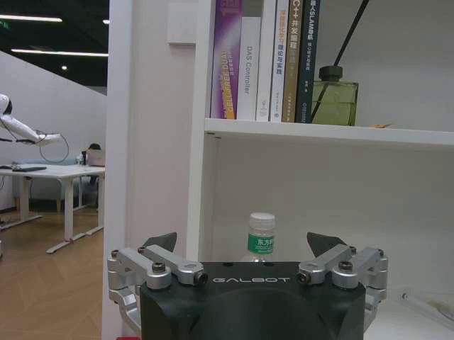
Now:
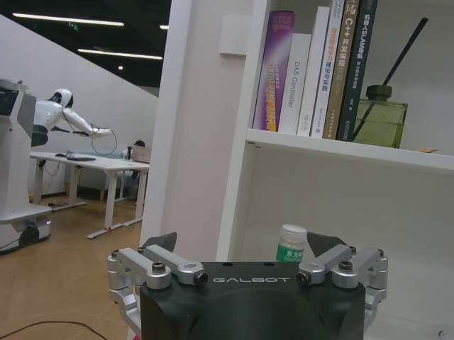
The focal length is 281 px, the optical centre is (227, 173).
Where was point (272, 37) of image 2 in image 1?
[221, 21]
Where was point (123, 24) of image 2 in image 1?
[61, 20]
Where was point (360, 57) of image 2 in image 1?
[310, 38]
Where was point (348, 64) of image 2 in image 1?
[300, 46]
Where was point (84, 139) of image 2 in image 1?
[31, 147]
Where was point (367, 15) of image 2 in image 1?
out of view
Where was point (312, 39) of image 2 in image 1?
[262, 22]
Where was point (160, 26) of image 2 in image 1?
[103, 21]
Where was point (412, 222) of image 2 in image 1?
[371, 196]
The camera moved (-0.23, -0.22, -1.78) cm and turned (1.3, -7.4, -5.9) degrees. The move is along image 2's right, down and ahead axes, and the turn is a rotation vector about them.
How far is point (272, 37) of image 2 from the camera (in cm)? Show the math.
Same point in image 1: (221, 21)
Lens distortion: small
Corrected for the turn = (221, 21) rotated by (-1.3, 7.4, 5.9) degrees = (273, 30)
Parallax in y = 30 - 37 = -7 px, too small to triangulate
Estimated depth: about 45.9 cm
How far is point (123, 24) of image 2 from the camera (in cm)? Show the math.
Same point in image 1: (61, 20)
Lens distortion: small
Corrected for the turn = (61, 20) rotated by (-1.3, 7.4, 5.9) degrees = (123, 24)
Parallax in x = 123 - 123 = 0 px, too small to triangulate
Estimated depth: about 571.6 cm
